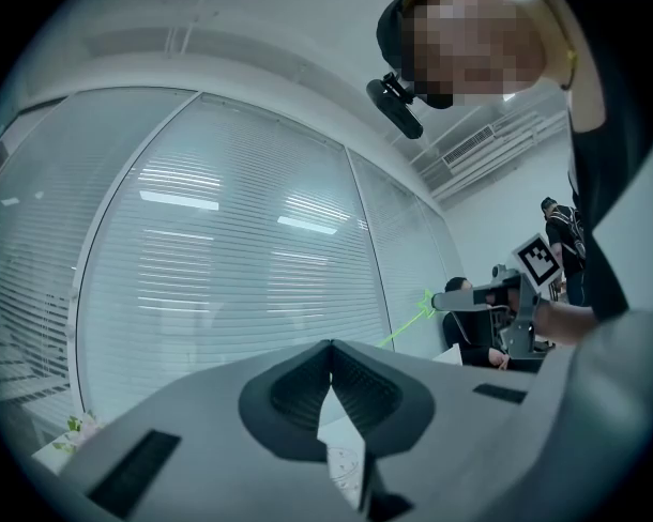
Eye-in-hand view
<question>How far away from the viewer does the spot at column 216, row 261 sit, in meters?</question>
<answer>About 0.406 m</answer>
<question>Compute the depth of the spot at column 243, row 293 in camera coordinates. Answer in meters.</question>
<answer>About 0.422 m</answer>
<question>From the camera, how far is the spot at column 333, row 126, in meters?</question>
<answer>About 1.128 m</answer>
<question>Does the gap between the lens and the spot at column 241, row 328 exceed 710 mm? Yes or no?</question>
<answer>No</answer>
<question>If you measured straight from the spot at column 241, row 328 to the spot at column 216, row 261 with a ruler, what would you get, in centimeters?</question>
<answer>About 19.9 cm</answer>
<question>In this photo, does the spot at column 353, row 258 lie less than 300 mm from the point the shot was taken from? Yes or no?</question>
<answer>No</answer>
